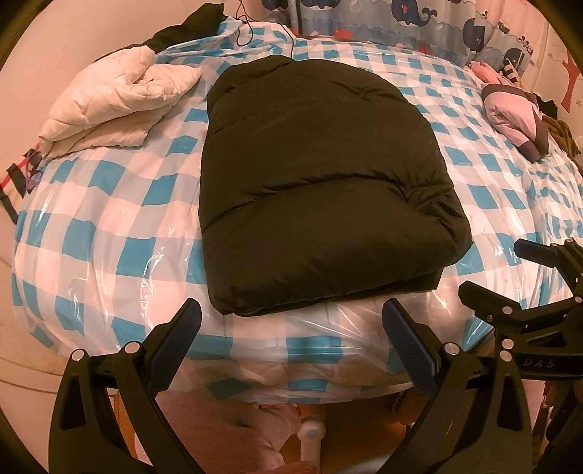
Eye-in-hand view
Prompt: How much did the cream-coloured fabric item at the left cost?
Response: Its price cannot be determined from the photo.

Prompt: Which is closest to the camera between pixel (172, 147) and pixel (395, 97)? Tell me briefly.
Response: Closer: pixel (395, 97)

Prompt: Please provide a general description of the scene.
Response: A dark, puffy quilted item lies folded on a bed covered with a blue and white checked sheet. Other fabric items, including a cream-coloured one and a pink one, rest near the edges of the bed. Black gripper parts are visible in the foreground.

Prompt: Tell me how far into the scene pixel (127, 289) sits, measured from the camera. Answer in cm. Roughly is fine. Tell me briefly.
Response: Its depth is about 22 cm.

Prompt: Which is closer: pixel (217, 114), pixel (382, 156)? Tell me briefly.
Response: The nearer one is pixel (382, 156).

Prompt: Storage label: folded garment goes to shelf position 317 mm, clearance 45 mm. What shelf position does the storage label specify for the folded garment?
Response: 317 mm

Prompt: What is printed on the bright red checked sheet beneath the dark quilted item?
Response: The checked sheet is blue and white, not red.

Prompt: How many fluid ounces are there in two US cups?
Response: 16 US fluid ounces

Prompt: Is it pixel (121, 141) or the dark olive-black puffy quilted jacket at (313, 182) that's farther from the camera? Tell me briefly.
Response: Farther: pixel (121, 141)

